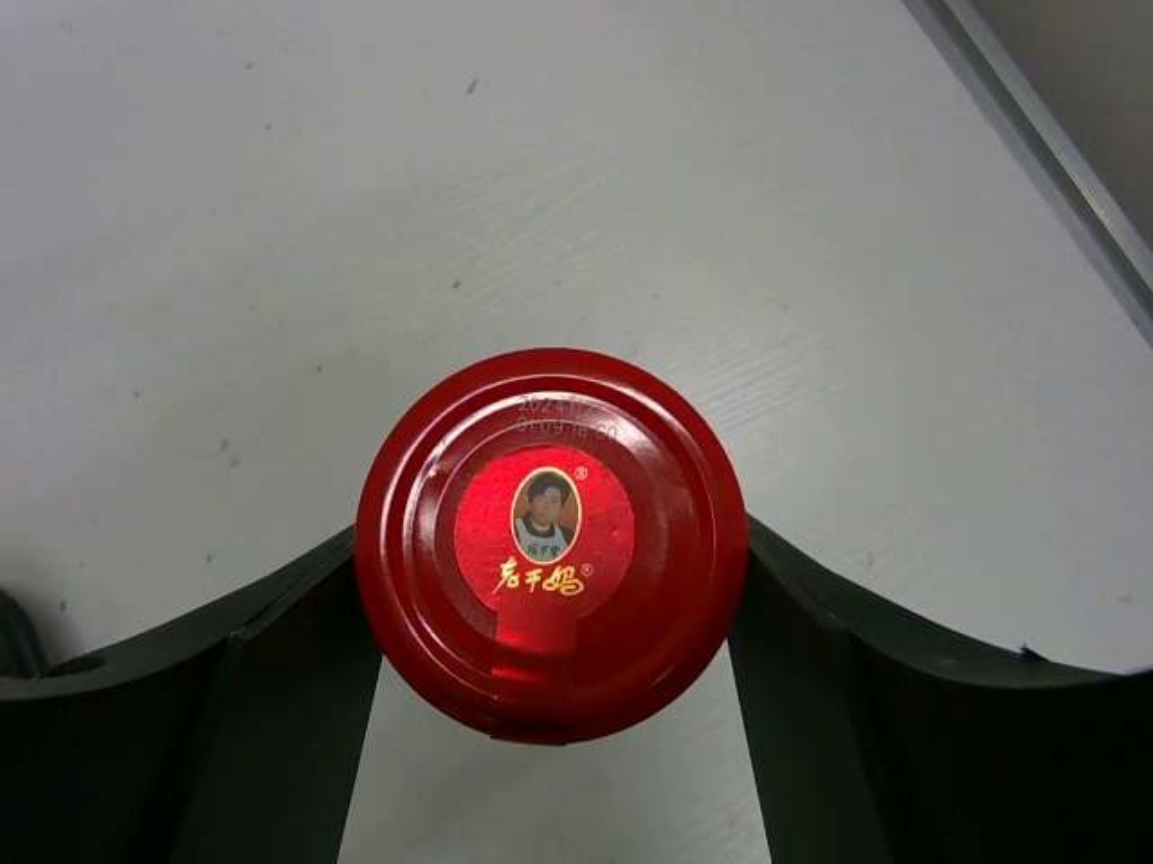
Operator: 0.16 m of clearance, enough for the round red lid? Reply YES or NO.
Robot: YES
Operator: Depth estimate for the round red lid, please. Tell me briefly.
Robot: Approximately 0.116 m.
